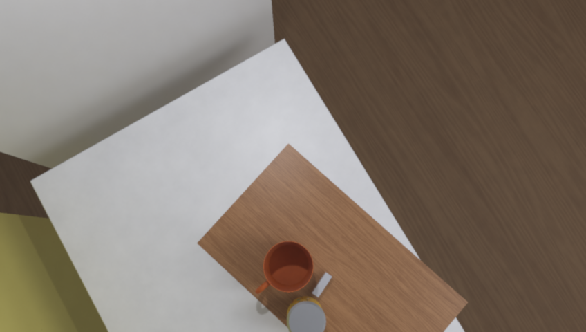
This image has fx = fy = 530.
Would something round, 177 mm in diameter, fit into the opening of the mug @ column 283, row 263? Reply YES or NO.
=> NO
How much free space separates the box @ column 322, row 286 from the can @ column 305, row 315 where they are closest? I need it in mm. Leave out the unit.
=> 7
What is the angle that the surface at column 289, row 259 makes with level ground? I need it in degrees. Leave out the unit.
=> 0
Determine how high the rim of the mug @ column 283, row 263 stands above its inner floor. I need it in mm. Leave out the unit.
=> 96
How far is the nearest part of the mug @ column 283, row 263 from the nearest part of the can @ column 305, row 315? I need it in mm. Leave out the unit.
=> 22
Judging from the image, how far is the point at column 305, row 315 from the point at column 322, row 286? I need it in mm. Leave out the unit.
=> 109
